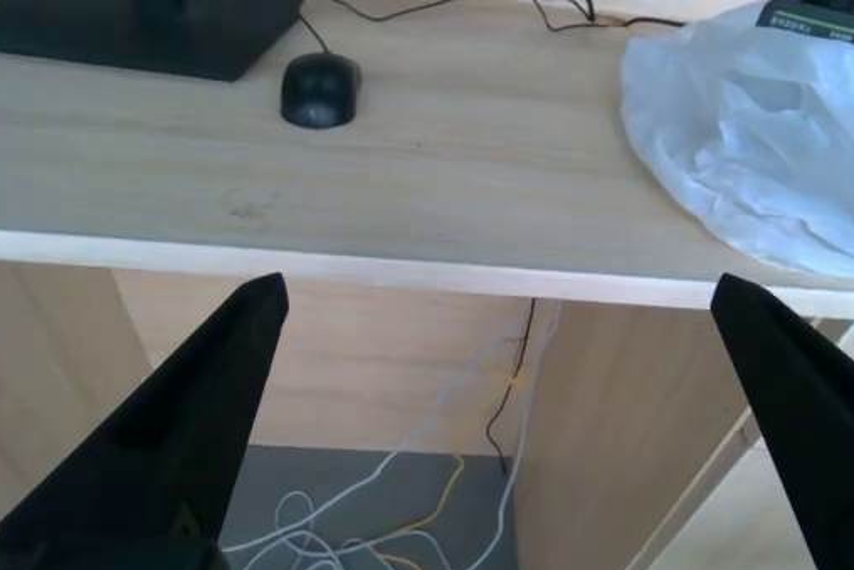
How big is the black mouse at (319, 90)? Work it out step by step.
Physical size ≈ 5.3 cm
Edges: (281, 90), (357, 90)
Size in the image = 357 − 281 = 76 px
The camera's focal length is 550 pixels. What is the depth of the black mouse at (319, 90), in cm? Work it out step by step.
Depth = focal length × physical size / size in the image = 550 × 5.3 / 76 = 38.4 cm
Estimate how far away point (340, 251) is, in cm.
30.1
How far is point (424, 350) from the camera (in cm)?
105.9
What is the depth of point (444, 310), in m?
0.99
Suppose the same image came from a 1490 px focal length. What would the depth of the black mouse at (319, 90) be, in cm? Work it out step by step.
Depth = focal length × physical size / size in the image = 1490 × 5.3 / 76 = 103.9 cm
